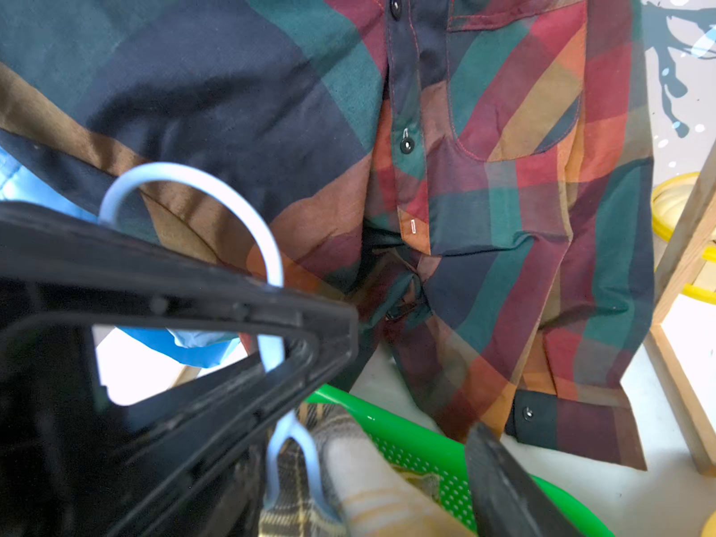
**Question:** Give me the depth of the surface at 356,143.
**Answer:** Its depth is about 8.6 in.

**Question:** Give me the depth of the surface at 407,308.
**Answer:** Its depth is about 15.3 in.

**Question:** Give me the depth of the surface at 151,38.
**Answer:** Its depth is about 5.9 in.

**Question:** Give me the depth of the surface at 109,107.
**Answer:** Its depth is about 6.6 in.

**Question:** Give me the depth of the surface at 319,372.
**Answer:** Its depth is about 3.2 in.

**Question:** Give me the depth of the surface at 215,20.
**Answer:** Its depth is about 6.3 in.

